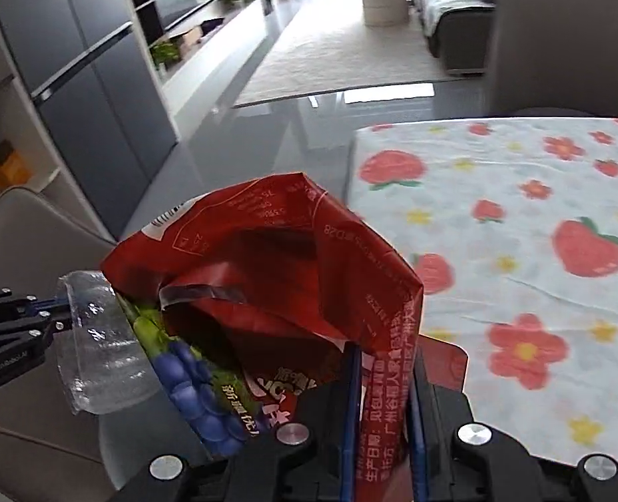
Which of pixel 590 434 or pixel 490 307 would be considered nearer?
pixel 590 434

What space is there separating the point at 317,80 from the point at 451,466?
271.7 cm

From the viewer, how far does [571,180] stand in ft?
1.30

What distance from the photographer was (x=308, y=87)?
2474 mm

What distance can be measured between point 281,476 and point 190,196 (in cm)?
199.2

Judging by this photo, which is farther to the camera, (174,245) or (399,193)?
(399,193)

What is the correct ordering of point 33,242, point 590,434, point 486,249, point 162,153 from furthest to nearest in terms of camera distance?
point 162,153
point 33,242
point 486,249
point 590,434

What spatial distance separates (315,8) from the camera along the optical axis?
407.2 cm

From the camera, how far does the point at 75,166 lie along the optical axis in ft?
5.05

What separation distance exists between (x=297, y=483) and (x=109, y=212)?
6.450ft

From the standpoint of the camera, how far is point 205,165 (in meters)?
2.12

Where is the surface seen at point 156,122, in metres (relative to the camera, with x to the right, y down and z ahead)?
(-0.887, -0.716, 2.133)

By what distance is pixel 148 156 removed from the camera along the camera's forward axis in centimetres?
208.3

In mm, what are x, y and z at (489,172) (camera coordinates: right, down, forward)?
(207, -92, 435)

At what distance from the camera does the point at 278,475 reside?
6.8 cm

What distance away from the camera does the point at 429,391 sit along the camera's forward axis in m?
0.09

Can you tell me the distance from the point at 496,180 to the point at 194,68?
302.9 centimetres

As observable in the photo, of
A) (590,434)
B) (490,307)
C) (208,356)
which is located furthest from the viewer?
(490,307)

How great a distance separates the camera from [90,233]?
57.9cm

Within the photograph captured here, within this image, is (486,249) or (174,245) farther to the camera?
(486,249)

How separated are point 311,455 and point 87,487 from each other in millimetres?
531

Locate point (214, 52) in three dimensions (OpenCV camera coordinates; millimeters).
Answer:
(-880, -1705, 3223)

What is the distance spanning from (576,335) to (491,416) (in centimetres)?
10.2
